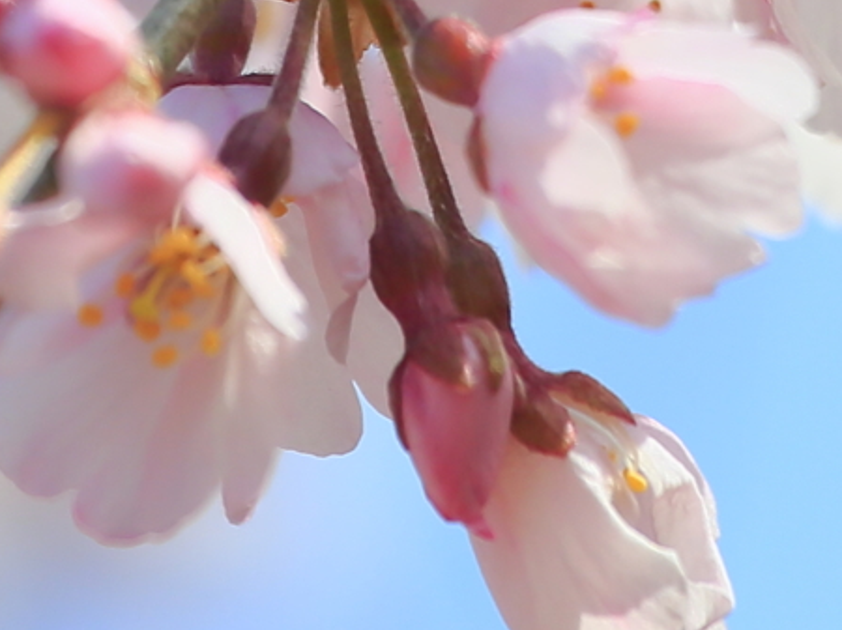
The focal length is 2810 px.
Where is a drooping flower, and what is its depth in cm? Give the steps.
Pixel: (180, 331)
Endpoints: (73, 511), (319, 116)
Apparent size = √((319 - 73)² + (511 - 116)²) = 465 px
Real size ≈ 2.2 cm
Distance = focal length × real size / apparent size = 2810 × 2.2 / 465 = 13.3 cm
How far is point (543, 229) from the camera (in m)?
0.121
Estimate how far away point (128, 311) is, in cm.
13.0
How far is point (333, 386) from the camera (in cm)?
13.3
